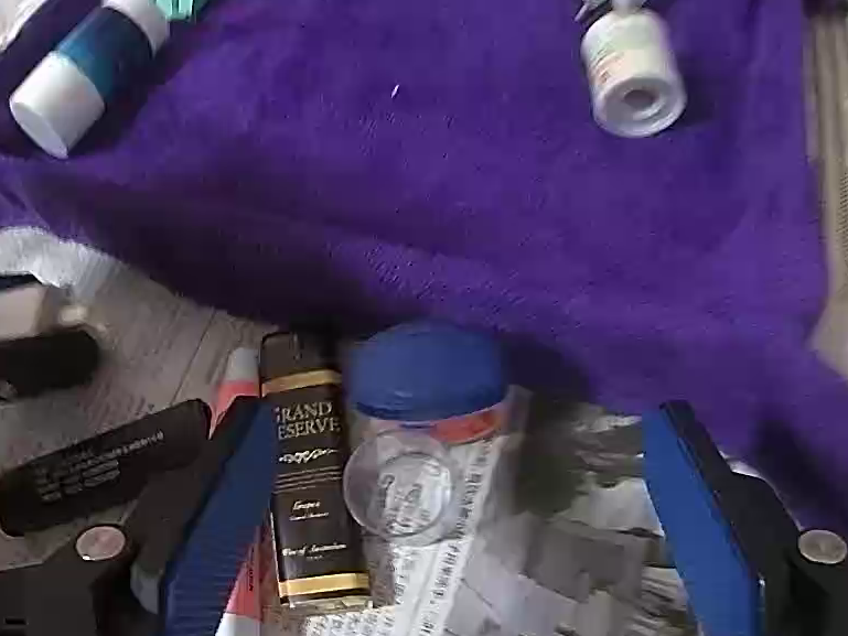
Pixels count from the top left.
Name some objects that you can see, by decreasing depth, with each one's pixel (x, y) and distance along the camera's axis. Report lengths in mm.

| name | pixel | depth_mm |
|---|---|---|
| small white bottle | [637, 88] | 204 |
| black and gold box | [320, 564] | 147 |
| clear jar with blue lid | [418, 392] | 146 |

